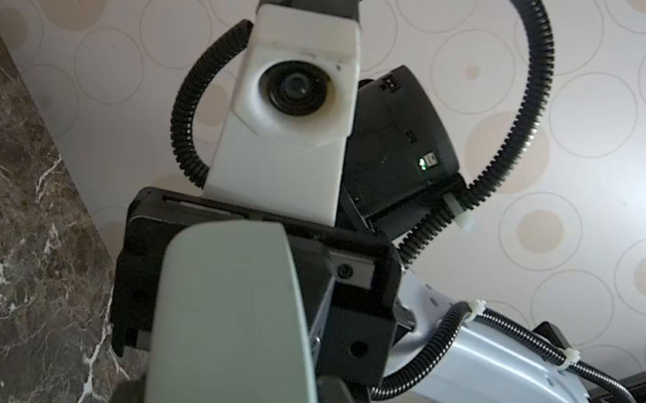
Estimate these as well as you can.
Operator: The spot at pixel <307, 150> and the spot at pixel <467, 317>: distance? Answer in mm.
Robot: 231 millimeters
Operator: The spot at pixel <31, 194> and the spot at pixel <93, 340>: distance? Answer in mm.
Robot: 177 millimeters
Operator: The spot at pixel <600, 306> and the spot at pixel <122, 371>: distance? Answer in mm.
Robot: 638 millimeters
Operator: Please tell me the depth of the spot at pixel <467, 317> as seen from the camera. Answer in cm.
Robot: 37.4 centimeters
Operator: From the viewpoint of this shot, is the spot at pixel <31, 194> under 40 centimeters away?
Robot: No
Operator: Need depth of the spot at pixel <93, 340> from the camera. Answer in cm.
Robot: 60.2 centimeters
